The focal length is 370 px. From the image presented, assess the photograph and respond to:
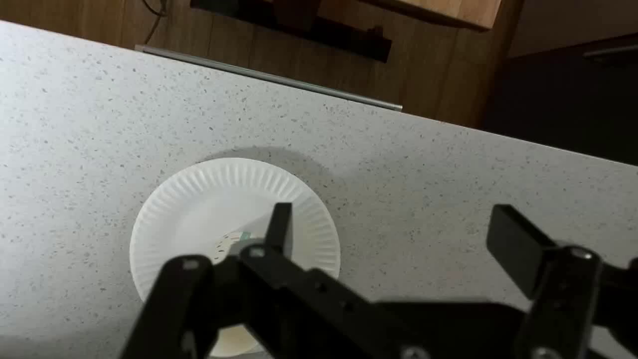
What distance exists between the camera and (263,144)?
1.287 feet

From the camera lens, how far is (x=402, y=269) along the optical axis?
0.438 meters

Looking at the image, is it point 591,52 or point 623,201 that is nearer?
point 623,201

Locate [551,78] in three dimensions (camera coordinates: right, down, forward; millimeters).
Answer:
(681, -305, 1085)

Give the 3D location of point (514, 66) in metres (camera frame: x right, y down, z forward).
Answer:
(0.663, -0.394, 1.261)

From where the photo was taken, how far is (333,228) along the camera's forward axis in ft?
1.325

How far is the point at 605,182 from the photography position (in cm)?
44.4

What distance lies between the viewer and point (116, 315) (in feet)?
1.361

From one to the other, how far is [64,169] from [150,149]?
0.090 m

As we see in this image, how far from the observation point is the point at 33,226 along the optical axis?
38.5 centimetres

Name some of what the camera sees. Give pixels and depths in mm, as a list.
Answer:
- cup (234, 342): 432 mm
- plate (170, 214): 395 mm

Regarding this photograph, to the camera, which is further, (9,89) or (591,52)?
(591,52)

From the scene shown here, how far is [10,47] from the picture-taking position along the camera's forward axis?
0.348 metres

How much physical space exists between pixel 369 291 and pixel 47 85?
0.405 metres

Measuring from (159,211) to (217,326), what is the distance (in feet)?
1.026

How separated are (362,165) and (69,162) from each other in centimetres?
30.6

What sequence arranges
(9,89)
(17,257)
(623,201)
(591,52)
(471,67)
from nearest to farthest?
(9,89), (17,257), (623,201), (591,52), (471,67)

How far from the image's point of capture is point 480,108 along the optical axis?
1.375 meters
